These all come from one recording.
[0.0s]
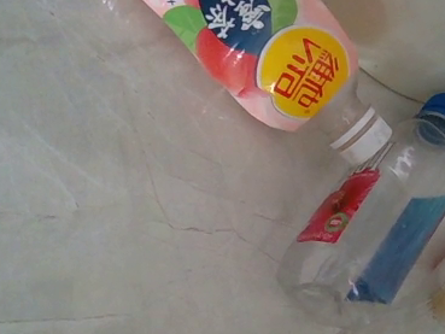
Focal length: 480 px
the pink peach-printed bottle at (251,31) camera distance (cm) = 23.1
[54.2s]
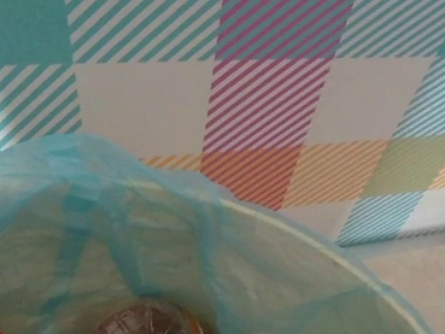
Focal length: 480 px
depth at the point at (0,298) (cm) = 19.8
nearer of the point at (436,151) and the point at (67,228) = point at (67,228)
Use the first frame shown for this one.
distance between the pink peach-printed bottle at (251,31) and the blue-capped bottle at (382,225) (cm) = 11.8
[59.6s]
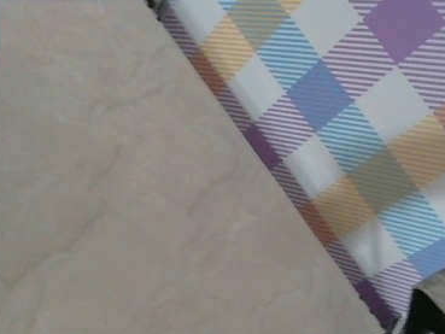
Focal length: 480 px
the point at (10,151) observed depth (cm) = 53.5
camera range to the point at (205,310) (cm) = 56.5
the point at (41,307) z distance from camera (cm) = 45.5
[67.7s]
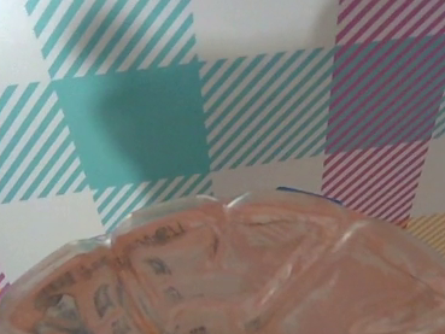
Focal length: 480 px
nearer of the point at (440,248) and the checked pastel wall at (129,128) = checked pastel wall at (129,128)
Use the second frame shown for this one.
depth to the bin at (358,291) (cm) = 16.4
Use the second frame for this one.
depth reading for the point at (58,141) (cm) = 17.3
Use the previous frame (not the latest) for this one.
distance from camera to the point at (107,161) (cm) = 60.9
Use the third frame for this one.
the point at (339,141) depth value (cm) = 79.7
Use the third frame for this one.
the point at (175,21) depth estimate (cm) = 92.6
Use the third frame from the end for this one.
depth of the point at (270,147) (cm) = 39.9
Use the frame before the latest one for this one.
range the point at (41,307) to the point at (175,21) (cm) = 62.8
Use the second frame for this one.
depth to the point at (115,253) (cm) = 20.2
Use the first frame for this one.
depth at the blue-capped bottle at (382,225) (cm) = 24.1
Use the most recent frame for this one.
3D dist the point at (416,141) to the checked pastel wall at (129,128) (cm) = 21.8
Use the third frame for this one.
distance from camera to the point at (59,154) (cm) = 57.0
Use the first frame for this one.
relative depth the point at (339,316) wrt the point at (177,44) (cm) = -4.3
